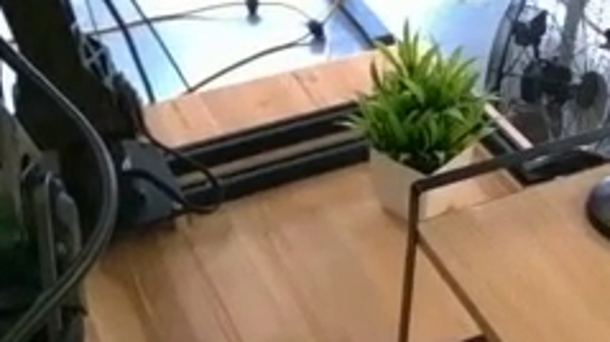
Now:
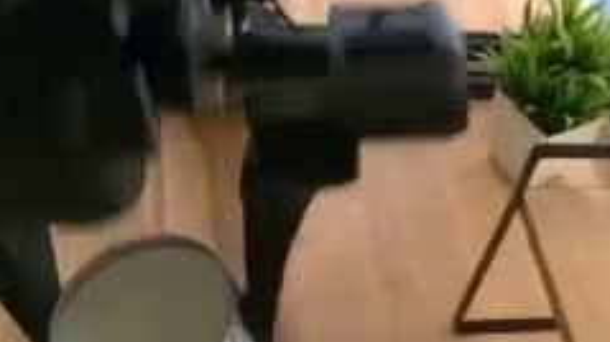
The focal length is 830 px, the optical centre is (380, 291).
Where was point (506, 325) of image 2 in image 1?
out of view
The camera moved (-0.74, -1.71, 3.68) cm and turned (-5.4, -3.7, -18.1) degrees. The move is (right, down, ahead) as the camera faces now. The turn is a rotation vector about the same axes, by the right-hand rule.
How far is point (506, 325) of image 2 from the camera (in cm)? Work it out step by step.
Same point in image 1: out of view, so can't triangulate
Depth by eye ≈ 60.5 cm
